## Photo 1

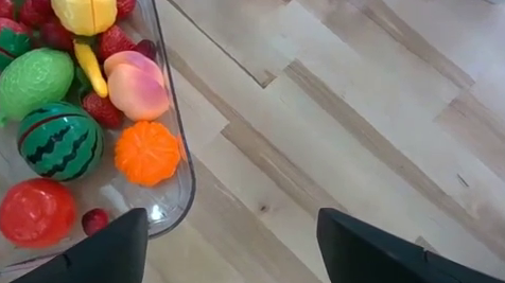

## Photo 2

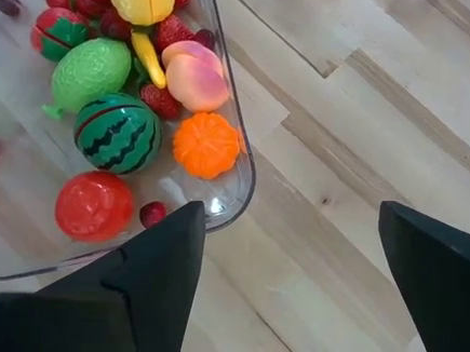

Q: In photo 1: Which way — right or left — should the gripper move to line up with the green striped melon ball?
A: left
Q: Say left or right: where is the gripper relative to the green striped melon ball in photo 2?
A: right
